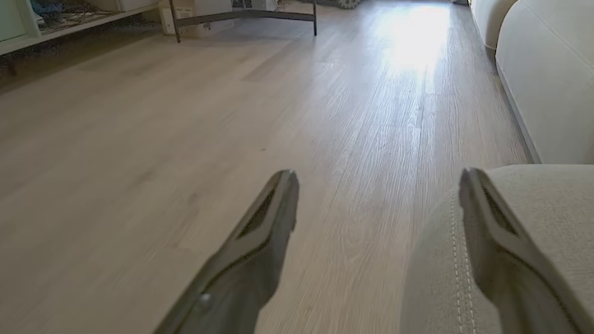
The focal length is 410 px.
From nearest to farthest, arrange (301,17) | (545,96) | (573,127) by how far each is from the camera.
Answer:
(573,127) → (545,96) → (301,17)

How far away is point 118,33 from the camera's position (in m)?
2.422

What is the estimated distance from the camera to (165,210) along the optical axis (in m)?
0.945

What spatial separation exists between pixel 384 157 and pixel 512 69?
0.480m

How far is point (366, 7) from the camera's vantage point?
9.349ft

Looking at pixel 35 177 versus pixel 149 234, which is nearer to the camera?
pixel 149 234

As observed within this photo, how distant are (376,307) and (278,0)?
2728 millimetres

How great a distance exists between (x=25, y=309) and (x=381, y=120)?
2.987ft

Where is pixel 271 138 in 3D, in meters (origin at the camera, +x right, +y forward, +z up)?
(-0.070, 1.195, 0.082)

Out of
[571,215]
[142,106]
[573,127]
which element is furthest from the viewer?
[142,106]

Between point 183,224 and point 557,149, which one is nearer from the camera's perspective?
point 557,149

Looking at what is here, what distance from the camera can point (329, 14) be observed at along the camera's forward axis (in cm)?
266.6

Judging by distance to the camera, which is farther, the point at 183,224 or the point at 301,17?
the point at 301,17

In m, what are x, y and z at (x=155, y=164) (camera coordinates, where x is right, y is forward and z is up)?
(-0.349, 1.119, 0.010)

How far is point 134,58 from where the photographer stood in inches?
76.89

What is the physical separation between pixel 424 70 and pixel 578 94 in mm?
1028

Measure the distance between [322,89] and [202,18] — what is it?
3.218 feet

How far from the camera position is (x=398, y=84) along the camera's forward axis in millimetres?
1494

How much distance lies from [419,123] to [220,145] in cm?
57.9

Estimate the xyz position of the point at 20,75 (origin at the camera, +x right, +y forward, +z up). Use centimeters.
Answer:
(-110.7, 183.5, 38.1)

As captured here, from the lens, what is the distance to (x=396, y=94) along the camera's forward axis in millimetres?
1408

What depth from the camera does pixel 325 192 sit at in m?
0.949

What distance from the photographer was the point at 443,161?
1016mm
